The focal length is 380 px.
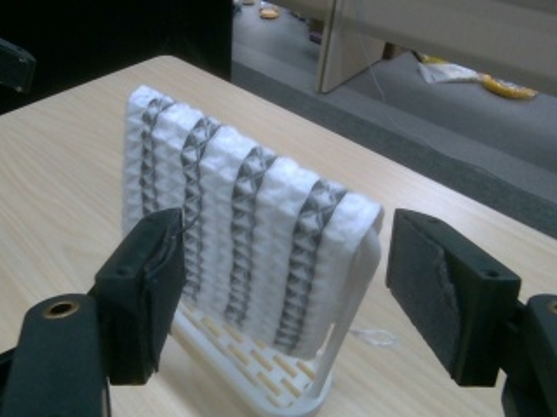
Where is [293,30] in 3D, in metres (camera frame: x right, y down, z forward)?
(0.090, -1.129, 2.399)

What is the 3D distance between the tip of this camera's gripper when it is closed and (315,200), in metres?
0.04

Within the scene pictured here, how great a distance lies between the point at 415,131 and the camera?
1.70 metres

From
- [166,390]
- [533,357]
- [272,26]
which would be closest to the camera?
[533,357]

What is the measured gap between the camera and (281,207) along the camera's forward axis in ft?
0.52

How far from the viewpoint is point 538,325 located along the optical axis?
0.207 feet

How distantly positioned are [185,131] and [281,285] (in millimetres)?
88

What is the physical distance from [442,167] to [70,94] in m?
1.38

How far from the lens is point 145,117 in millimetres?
191

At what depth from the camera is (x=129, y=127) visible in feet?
0.65

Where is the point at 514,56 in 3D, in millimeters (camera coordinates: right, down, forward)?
(801, -520, 1340)

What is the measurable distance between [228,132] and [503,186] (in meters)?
1.58

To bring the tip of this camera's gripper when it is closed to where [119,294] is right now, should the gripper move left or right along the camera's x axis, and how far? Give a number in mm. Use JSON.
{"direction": "left", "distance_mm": 29}

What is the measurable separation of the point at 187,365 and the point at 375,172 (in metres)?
0.31

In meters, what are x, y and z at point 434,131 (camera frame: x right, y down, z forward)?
(0.683, -0.342, 1.716)

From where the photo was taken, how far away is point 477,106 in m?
1.90

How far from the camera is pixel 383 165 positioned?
0.49 meters

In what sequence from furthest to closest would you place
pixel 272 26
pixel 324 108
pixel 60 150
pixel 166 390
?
pixel 272 26 → pixel 324 108 → pixel 60 150 → pixel 166 390

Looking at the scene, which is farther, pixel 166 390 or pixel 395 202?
pixel 395 202

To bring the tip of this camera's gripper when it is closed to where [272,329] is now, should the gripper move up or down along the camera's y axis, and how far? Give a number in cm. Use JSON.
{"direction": "down", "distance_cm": 6.2}

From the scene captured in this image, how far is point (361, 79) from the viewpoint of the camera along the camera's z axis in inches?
79.02

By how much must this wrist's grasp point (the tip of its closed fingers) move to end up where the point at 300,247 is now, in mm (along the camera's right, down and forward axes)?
(8, 10, 50)

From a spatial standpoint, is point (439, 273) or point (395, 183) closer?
point (439, 273)

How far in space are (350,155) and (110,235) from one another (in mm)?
307

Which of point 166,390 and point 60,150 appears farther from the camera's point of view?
point 60,150

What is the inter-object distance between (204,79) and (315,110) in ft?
3.98

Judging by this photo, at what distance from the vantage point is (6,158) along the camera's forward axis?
44.0 centimetres
